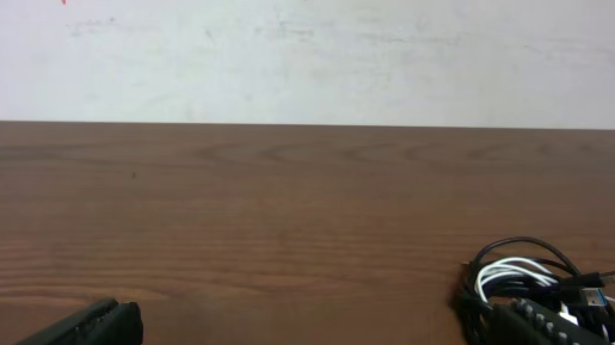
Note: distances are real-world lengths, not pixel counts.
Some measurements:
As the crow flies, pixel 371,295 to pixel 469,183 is 251 millimetres.
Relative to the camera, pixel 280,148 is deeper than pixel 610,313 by 270 millimetres.
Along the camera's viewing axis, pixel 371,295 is 320 millimetres out.
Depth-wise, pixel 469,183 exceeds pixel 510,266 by 182 millimetres.
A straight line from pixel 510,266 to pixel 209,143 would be 394 millimetres long.
